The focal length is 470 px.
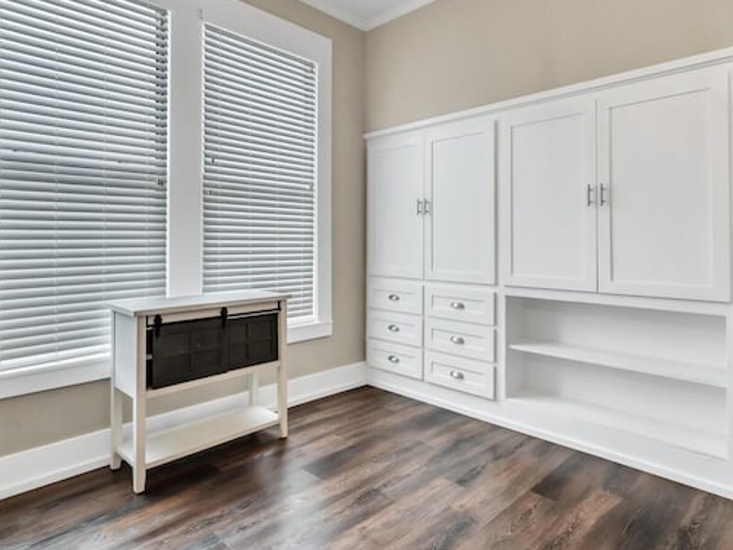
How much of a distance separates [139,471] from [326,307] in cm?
171

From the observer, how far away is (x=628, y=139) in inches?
94.1

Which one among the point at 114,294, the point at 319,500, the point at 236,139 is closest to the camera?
the point at 319,500

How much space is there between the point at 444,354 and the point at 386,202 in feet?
4.02

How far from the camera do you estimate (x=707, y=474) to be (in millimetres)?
2208

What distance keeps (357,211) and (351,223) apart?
0.37 ft

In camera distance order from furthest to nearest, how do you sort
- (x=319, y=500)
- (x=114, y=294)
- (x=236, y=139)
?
1. (x=236, y=139)
2. (x=114, y=294)
3. (x=319, y=500)

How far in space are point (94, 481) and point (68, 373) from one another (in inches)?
21.3

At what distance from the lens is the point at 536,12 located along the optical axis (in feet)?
9.21

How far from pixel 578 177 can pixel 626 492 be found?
5.21 feet

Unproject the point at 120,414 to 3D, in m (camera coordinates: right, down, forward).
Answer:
(-1.26, 0.72, 2.39)

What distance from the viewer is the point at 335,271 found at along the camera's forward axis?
11.9 ft

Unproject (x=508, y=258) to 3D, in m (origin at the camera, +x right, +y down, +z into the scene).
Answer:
(0.87, -0.10, 2.88)

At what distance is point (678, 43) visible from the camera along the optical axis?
2.29m

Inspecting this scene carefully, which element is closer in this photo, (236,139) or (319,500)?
(319,500)

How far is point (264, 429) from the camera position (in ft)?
9.09

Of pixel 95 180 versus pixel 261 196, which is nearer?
pixel 95 180

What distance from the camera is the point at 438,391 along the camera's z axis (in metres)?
3.32

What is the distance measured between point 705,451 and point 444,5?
309 centimetres

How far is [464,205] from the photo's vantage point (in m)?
3.11

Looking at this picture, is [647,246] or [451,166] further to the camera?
[451,166]

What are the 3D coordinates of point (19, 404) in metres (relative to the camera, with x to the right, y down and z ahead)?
(-1.63, 0.61, 2.19)

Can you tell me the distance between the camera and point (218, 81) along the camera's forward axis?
9.45 feet
